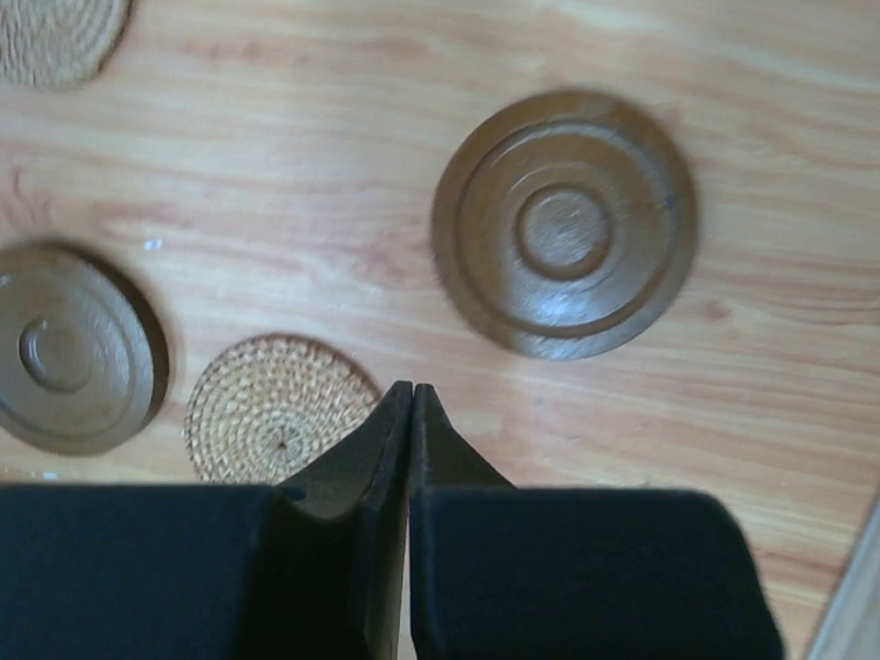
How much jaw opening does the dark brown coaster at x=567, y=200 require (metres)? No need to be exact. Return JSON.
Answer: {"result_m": 0.11}
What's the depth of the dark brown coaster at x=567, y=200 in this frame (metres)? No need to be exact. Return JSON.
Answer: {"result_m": 0.22}
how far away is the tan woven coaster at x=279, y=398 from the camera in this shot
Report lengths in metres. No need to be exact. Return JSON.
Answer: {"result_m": 0.27}
